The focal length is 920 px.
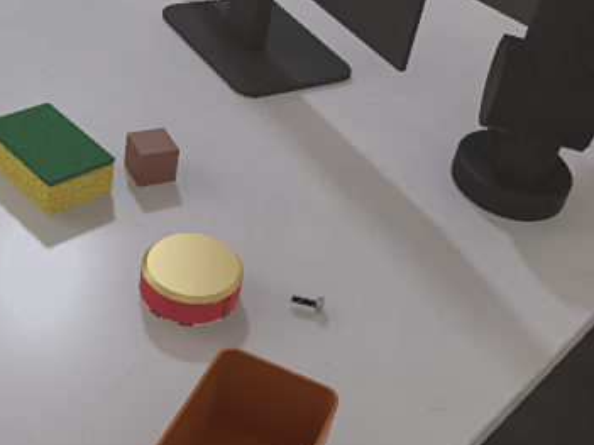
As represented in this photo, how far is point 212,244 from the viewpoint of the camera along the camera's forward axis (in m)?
0.805

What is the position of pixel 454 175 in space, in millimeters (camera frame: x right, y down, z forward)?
(173, -52, 1002)

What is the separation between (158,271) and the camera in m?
0.768

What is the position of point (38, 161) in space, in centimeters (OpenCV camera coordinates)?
(-23.2, -5.5, 84.1)

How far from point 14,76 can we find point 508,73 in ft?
1.733

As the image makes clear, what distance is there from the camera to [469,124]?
3.650 ft

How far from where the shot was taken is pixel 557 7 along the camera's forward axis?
84.8cm

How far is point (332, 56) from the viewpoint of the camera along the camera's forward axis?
1.160 meters

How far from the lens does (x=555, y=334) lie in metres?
0.848

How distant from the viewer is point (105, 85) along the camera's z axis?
3.382 ft

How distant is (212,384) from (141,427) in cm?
7.3

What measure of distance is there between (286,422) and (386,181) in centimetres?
37.9

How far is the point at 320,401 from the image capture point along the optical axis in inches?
25.52

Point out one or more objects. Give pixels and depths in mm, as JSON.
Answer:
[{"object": "sponge", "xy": [48, 158], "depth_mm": 847}, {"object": "block", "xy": [151, 156], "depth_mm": 885}]
